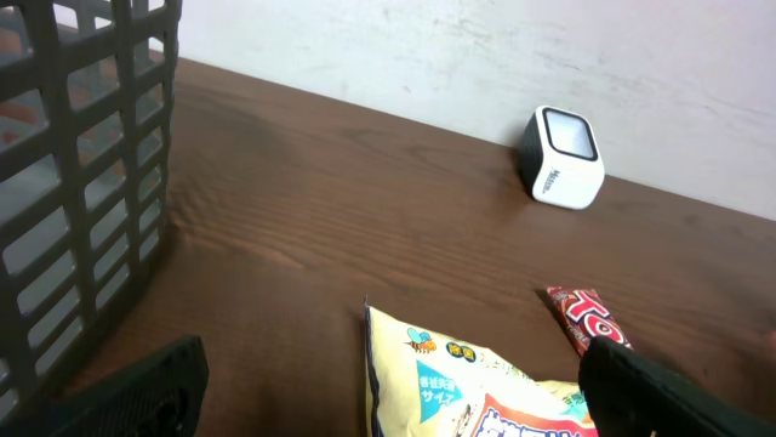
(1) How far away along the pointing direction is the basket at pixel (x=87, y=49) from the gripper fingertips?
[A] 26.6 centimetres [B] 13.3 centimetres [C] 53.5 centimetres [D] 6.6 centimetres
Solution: D
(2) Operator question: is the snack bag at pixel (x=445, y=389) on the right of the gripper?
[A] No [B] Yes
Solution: B
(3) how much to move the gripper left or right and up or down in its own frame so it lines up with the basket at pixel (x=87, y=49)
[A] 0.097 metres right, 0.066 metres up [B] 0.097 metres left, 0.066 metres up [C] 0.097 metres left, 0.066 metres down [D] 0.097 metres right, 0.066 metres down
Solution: B
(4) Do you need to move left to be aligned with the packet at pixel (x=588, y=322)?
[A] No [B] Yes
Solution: A
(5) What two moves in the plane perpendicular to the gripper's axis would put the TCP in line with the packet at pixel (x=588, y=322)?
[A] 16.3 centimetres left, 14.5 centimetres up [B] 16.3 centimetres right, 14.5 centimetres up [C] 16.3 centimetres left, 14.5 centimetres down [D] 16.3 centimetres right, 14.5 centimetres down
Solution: D
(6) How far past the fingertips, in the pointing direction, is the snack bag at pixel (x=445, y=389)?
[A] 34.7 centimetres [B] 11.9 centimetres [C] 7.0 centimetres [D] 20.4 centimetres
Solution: C
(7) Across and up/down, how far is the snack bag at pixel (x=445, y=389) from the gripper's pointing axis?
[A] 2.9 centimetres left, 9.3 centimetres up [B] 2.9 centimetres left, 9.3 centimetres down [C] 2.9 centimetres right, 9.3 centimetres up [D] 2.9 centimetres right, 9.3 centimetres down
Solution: D
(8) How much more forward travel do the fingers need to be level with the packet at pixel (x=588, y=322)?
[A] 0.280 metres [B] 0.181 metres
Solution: B
